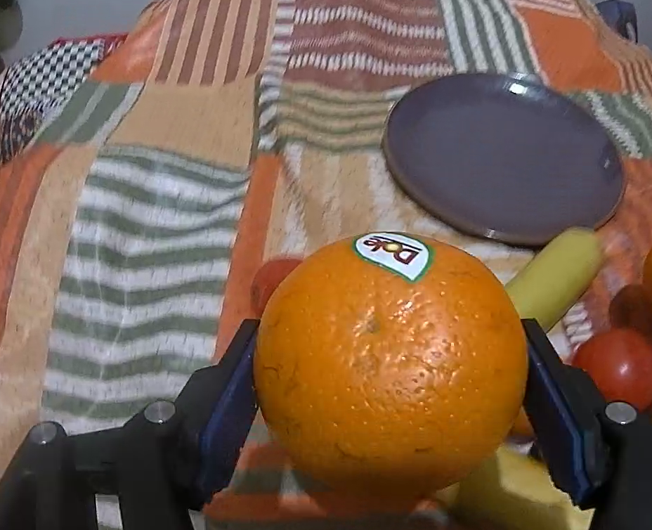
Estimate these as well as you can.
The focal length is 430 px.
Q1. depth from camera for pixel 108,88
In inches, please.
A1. 14.1

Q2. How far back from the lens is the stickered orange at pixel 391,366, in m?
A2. 0.082

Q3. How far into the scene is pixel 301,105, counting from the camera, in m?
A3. 0.348

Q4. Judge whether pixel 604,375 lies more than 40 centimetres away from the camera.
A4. Nope.

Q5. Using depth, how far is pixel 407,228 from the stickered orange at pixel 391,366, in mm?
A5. 187

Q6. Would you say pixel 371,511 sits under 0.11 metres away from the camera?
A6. Nope.

